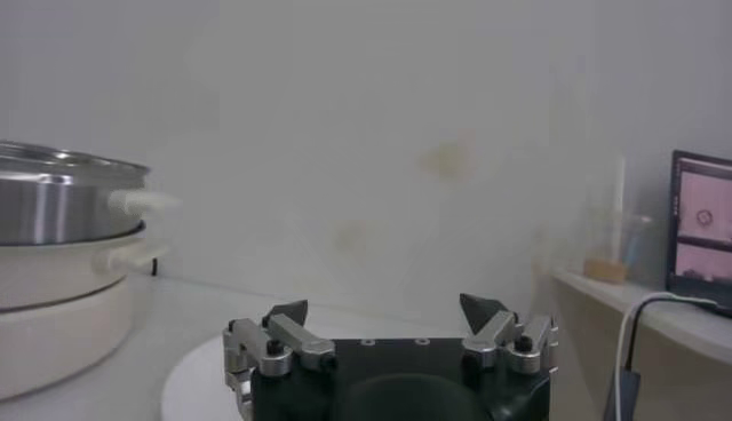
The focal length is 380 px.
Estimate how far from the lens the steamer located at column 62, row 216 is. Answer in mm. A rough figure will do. around 346 mm
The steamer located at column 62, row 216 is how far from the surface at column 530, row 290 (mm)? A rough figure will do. around 738 mm
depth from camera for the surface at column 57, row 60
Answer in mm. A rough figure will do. around 717 mm
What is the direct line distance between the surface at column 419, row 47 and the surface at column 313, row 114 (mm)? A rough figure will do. around 235 mm
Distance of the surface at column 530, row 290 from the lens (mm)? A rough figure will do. around 745 mm
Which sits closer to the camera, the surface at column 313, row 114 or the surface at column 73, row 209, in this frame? the surface at column 73, row 209
